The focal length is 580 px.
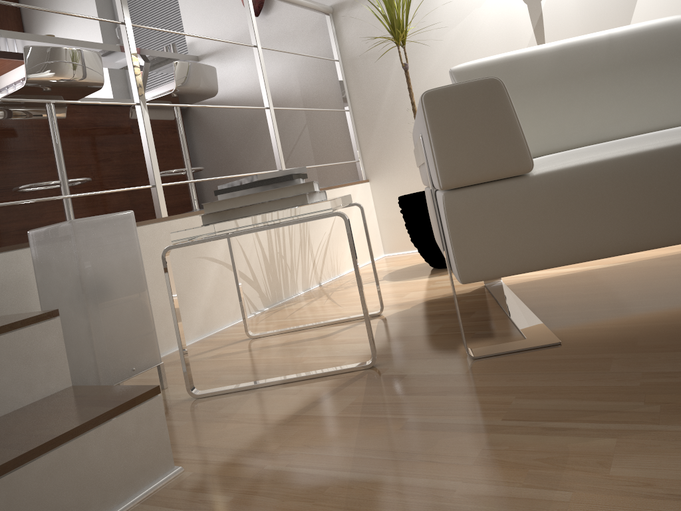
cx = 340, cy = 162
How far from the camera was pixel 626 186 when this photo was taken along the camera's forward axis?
110 cm

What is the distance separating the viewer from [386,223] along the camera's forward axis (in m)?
3.33

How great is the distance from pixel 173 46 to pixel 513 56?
2773mm

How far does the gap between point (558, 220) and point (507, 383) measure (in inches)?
12.6

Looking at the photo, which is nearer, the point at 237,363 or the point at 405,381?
the point at 405,381

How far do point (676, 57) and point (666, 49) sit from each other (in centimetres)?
4

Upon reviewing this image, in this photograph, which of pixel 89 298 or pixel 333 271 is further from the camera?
pixel 333 271

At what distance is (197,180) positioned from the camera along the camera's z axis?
7.40 feet

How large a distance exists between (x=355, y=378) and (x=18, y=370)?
0.67 m

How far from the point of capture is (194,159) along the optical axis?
4065 mm

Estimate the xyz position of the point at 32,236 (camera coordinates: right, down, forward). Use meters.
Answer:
(-0.78, 0.19, 1.48)

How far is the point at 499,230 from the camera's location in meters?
1.12

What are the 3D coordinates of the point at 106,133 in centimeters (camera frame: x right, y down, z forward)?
(-139, -17, 344)

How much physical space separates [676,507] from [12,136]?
3.13 m

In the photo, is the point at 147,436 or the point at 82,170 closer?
the point at 147,436

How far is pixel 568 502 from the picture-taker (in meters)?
0.69

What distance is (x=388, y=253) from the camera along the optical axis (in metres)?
3.34

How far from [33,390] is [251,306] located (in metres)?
1.29

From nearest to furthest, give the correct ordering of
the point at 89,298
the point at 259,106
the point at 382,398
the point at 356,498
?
the point at 356,498
the point at 382,398
the point at 89,298
the point at 259,106

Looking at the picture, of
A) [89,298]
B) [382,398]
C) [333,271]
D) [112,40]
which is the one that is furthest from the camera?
[112,40]

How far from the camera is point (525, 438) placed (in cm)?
87

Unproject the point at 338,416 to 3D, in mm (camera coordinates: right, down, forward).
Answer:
(-3, 479, 1097)

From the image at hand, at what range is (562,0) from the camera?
2785 millimetres
